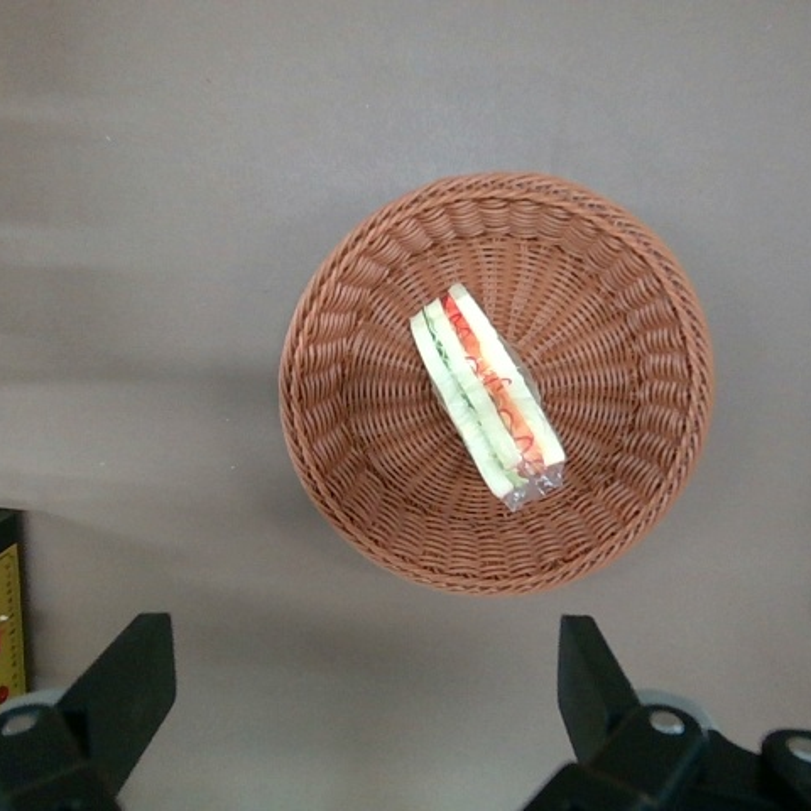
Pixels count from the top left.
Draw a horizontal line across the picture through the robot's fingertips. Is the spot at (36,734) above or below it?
In the picture, the spot at (36,734) is below the robot's fingertips.
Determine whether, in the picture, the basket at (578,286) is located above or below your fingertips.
The basket at (578,286) appears above the fingertips in the picture.
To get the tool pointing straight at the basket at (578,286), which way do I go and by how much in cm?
Jog 12.7 cm to the right and 9.2 cm up.
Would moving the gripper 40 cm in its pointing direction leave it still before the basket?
no
